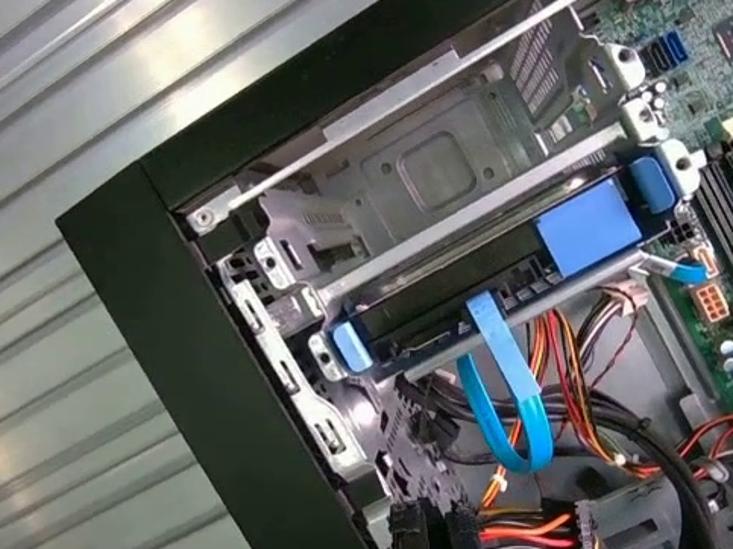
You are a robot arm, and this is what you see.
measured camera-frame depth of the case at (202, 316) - 7.4 inches
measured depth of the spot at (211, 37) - 14.0 inches
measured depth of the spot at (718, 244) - 12.0 inches
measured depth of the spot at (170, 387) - 7.6 inches
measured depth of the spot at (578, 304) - 13.1 inches
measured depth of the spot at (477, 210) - 7.5 inches
